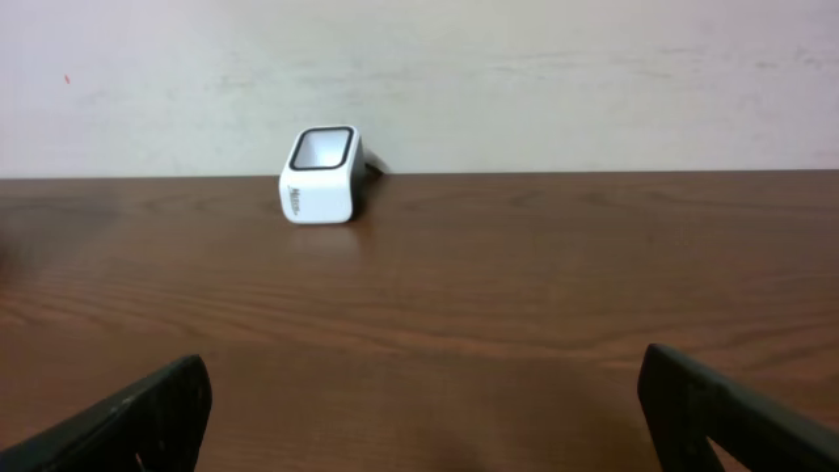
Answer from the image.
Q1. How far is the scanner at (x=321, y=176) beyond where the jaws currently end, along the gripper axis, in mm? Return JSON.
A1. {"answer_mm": 388}

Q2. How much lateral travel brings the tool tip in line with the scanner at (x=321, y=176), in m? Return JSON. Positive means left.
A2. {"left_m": 0.108}

